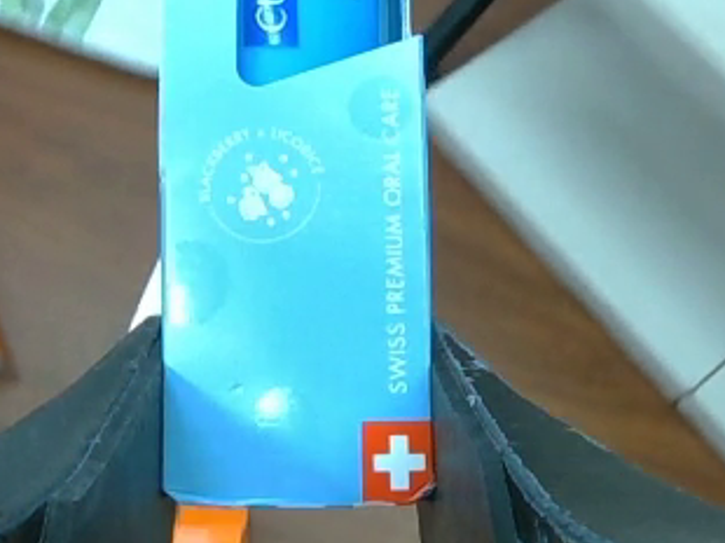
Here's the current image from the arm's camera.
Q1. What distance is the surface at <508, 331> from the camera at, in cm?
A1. 54.6 centimetres

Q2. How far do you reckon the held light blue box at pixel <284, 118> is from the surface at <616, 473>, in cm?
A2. 6.4 centimetres

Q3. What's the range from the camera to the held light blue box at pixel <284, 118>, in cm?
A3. 12.4 centimetres

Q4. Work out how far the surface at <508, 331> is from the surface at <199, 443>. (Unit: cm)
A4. 43.8 centimetres

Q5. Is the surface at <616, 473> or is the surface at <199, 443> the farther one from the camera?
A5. The surface at <199, 443>

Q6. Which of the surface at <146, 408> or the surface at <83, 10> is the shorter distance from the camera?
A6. The surface at <146, 408>

